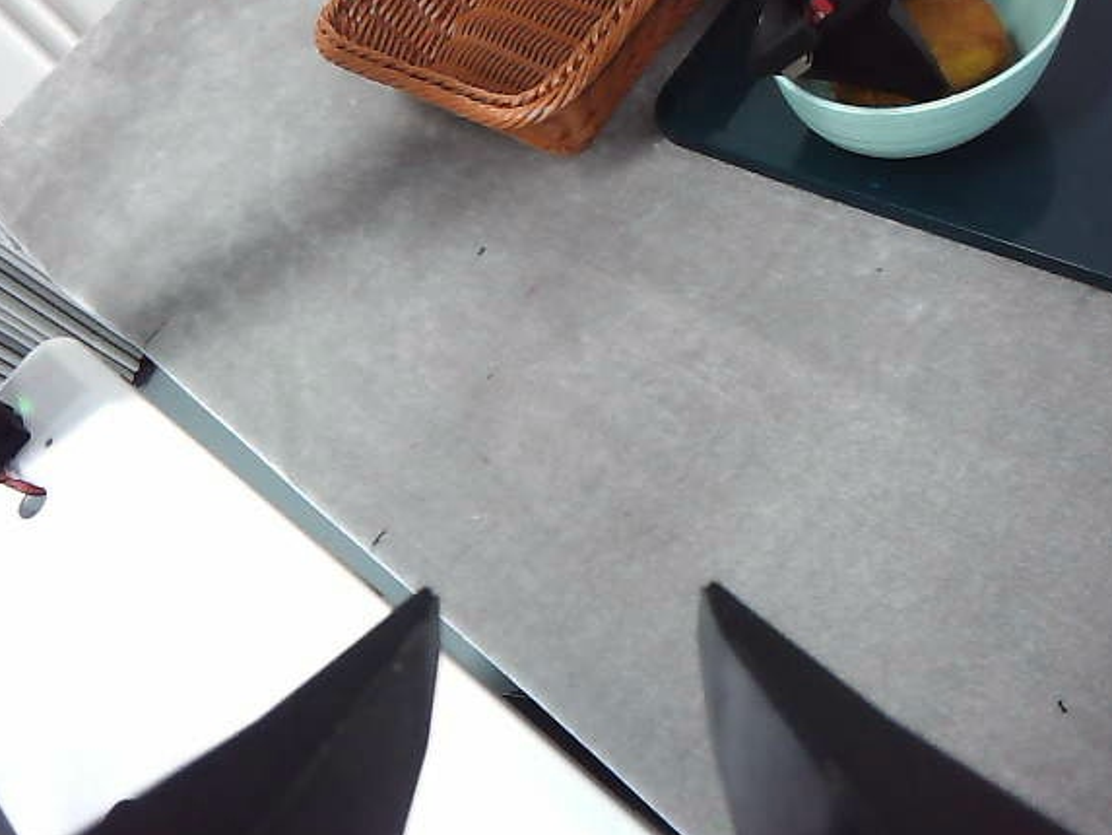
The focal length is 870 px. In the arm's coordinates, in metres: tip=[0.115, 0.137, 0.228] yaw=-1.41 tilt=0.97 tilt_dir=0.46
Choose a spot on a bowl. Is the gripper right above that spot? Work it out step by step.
Bowl: at (938, 117)
Where the gripper would land: (813, 799)
Gap right in the picture ≈ 0.086 m
Gap up in the picture ≈ 0.224 m
Picture right, in the arm's axes = (cos(yaw), sin(yaw)) = (cos(-1.41), sin(-1.41)) = (0.160, -0.987)
Picture up, in the arm's axes = (-sin(yaw), cos(yaw)) = (0.987, 0.160)
Move = gap right * picture right + gap up * picture up = 0.086 * (0.160, -0.987) + 0.224 * (0.987, 0.160) = (0.235, -0.049) m
Target = tip + move = (0.115, 0.137) + (0.235, -0.049) = (0.350, 0.088) m
Length of the move = sqrt(0.235^2 + (-0.049)^2) = 0.240 m
Lined up (within 0.02 m)? 0.240 >= 0.02, so no
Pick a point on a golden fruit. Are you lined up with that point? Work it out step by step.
Golden fruit: at (957, 30)
Where the gripper would land: (813, 799)
Gap right in the picture ≈ 0.101 m
Gap up in the picture ≈ 0.269 m
Picture right, in the arm's axes = (cos(yaw), sin(yaw)) = (cos(-1.41), sin(-1.41)) = (0.160, -0.987)
Picture up, in the arm's axes = (-sin(yaw), cos(yaw)) = (0.987, 0.160)
Move = gap right * picture right + gap up * picture up = 0.101 * (0.160, -0.987) + 0.269 * (0.987, 0.160) = (0.282, -0.057) m
Target = tip + move = (0.115, 0.137) + (0.282, -0.057) = (0.397, 0.080) m
Length of the move = sqrt(0.282^2 + (-0.057)^2) = 0.288 m
Lined up (within 0.02 m)? 0.288 >= 0.02, so no
